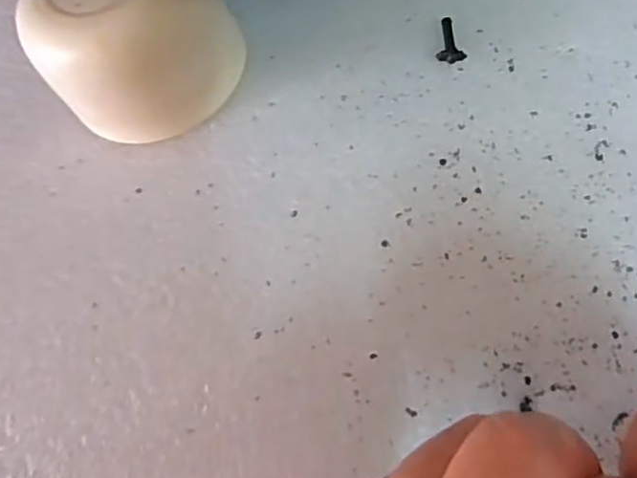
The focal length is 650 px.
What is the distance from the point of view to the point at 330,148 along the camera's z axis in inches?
9.27

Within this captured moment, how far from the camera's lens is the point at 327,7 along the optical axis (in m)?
0.26

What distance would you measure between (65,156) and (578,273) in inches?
7.52

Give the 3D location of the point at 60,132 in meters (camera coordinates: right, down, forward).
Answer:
(-0.094, -0.042, 0.260)

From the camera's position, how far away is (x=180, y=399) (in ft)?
0.73

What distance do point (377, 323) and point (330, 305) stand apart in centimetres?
1.7

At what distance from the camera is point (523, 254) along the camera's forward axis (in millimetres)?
233

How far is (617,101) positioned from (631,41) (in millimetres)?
28

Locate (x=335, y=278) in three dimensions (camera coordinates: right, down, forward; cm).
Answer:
(0.7, 1.2, 22.7)

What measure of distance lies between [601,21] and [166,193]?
18.3 centimetres

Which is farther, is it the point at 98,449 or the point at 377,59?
the point at 377,59

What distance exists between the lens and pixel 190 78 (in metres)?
0.23

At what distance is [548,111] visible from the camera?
0.789ft

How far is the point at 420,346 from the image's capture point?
22.8cm

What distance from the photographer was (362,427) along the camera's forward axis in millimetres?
225

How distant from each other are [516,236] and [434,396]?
6.1cm

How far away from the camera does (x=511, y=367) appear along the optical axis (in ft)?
0.75

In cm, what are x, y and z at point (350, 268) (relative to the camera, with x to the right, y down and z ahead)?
(1.2, 0.9, 22.7)

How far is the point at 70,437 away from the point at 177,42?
0.12 meters
